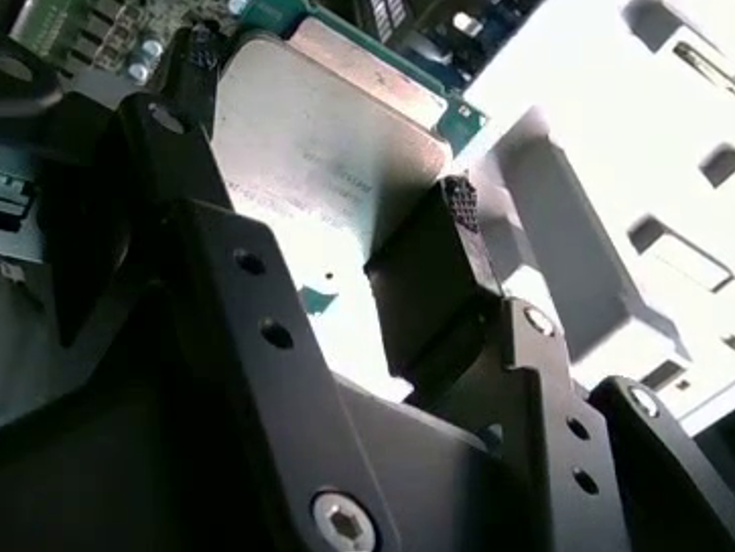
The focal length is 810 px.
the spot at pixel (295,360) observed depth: 3 inches
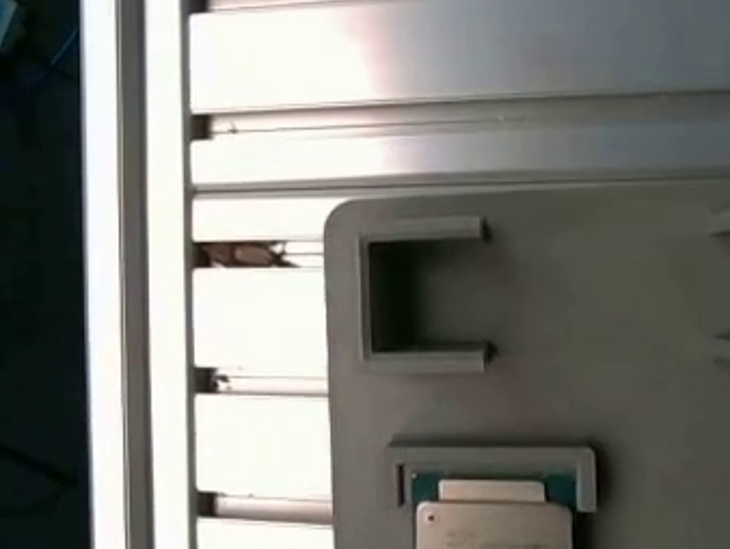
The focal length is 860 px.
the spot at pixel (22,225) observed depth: 51 inches
